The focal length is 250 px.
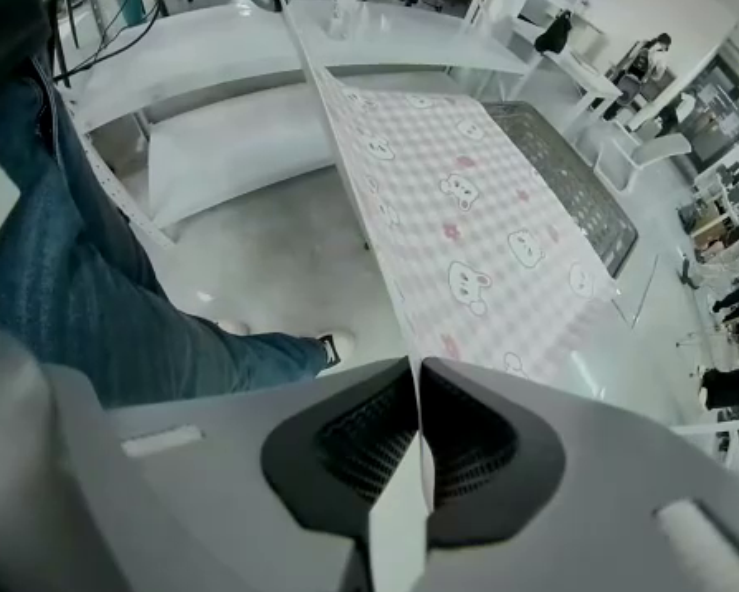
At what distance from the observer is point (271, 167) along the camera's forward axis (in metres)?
0.92

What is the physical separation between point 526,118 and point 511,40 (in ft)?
4.14

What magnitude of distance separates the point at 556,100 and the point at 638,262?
2075 mm

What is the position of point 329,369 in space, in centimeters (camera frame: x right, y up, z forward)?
(-14.5, -26.4, 93.0)

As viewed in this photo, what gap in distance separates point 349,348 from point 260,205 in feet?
2.42

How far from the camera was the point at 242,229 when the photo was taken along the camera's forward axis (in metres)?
1.05

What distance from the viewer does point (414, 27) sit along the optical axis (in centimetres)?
70.8

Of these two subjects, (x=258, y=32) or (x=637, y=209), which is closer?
(x=258, y=32)

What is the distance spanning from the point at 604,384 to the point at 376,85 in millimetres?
2211

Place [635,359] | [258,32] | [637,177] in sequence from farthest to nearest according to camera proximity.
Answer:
1. [635,359]
2. [637,177]
3. [258,32]

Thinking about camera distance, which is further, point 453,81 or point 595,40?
point 595,40

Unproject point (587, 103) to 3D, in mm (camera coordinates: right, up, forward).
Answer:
(1180, 1030, 773)

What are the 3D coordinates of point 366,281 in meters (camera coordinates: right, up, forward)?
(-0.015, 0.057, 1.053)

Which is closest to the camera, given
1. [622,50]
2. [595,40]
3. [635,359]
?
[635,359]

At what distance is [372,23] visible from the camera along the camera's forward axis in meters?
0.65

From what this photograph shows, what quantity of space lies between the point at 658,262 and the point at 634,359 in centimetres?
122.6

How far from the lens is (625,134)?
94.2 centimetres

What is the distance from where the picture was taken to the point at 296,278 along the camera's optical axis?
1.03 metres

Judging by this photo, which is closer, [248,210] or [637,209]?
[248,210]

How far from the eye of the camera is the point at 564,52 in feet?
2.47

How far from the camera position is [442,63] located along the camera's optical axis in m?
0.69

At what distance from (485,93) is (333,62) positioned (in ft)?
4.65

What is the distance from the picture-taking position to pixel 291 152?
948 mm
